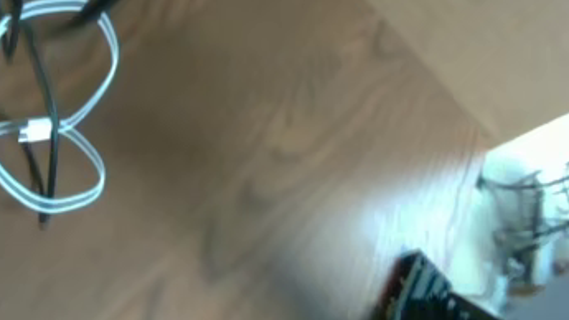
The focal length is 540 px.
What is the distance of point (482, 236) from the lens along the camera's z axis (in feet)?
8.24

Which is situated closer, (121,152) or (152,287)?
(152,287)

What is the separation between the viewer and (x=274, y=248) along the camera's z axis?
55.2cm

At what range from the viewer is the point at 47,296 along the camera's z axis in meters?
0.39

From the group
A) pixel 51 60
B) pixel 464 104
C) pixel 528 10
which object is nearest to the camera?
pixel 51 60

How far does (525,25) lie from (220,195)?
545mm

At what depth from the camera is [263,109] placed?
629 millimetres

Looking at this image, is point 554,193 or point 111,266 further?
point 554,193

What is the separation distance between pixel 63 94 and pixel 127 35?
0.11 meters

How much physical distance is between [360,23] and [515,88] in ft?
0.83

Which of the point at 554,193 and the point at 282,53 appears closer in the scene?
the point at 282,53

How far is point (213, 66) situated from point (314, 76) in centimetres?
16.2

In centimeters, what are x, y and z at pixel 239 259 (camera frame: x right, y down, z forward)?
(-4.4, 9.5, 51.8)

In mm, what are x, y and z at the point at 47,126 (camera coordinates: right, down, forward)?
(-207, -29, 442)

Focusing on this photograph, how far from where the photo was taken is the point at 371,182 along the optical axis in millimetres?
699

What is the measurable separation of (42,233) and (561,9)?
28.83 inches

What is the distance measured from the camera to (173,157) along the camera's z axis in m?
0.52

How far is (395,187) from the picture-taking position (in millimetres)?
724

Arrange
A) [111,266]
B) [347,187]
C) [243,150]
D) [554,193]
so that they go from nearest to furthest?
[111,266] < [243,150] < [347,187] < [554,193]

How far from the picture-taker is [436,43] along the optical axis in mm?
891

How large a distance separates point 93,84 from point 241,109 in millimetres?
177

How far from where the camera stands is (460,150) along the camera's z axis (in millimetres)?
870

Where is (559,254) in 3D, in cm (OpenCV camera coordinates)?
(128.6, 44.5, 281.3)
